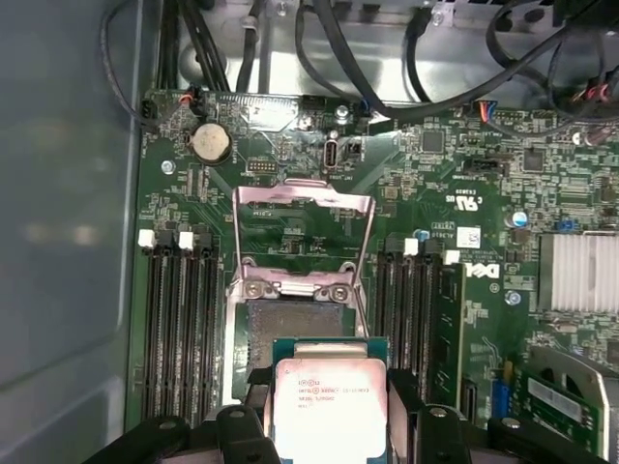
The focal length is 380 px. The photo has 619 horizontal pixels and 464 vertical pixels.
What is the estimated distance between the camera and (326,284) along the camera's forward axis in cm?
20.6

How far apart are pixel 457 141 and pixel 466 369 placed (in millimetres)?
129

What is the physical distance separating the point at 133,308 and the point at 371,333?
131mm

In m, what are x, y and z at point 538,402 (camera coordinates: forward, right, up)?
(0.176, 0.107, -0.077)

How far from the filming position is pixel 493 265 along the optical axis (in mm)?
214

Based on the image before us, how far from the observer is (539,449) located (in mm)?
91

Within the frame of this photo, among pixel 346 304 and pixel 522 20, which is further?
pixel 522 20

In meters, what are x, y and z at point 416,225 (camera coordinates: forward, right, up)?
(0.214, 0.060, 0.006)

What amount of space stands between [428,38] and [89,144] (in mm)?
198

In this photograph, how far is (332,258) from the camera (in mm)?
213

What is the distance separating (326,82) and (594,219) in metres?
0.173

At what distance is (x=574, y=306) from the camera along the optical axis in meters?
0.203

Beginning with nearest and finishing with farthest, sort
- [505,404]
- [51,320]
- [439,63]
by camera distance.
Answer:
1. [51,320]
2. [505,404]
3. [439,63]

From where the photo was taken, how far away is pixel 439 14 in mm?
229

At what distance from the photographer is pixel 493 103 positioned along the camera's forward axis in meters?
0.198

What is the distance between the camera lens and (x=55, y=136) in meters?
0.144

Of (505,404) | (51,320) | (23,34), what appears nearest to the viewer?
(23,34)

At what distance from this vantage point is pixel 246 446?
87mm

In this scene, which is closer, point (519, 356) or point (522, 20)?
point (519, 356)

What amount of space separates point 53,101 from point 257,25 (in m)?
0.133

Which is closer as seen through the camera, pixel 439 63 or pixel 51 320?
pixel 51 320

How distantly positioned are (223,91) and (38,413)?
0.570 feet

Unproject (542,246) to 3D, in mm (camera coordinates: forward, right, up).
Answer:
(212, 130, -5)
